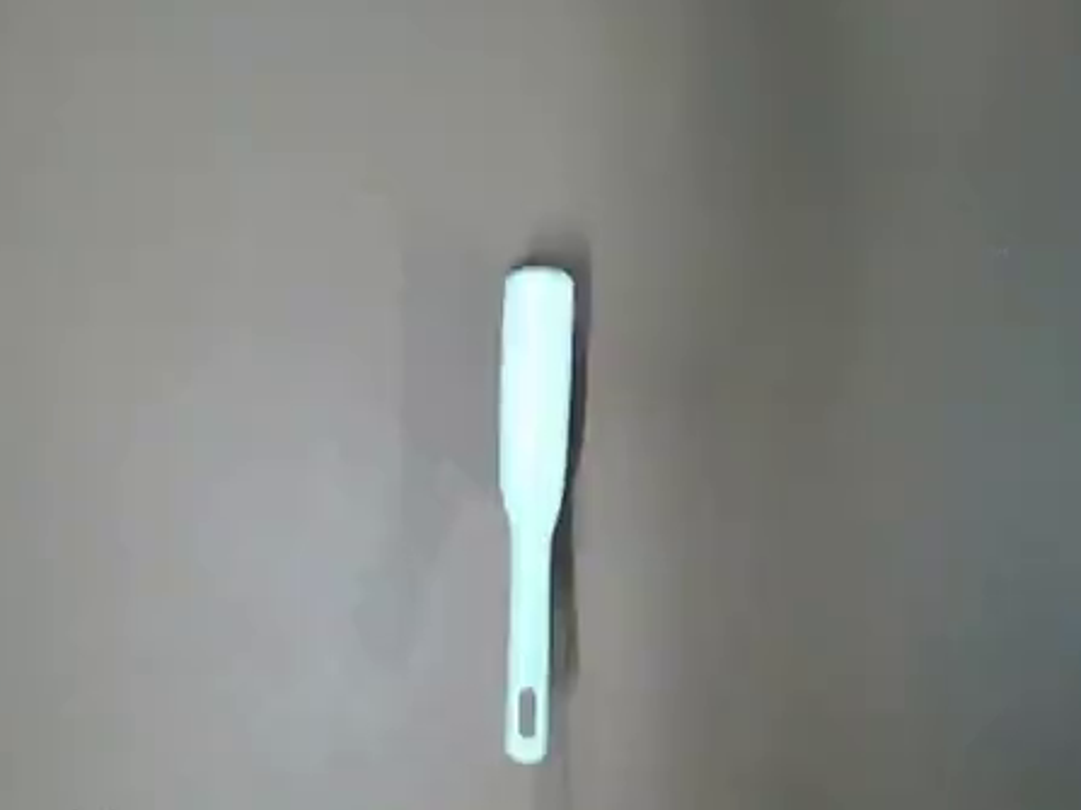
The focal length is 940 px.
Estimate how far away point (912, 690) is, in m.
0.59
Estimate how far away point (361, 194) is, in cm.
56.5
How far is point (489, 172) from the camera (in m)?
0.56
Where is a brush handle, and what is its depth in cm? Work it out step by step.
Location: (528, 687)
Edges: (525, 763), (532, 538)
Apparent size = sqrt((532 - 525)^2 + (763 - 538)^2) = 225 px
True size ≈ 12.8 cm
Distance = focal length * true size / apparent size = 940 * 12.8 / 225 = 53.5 cm
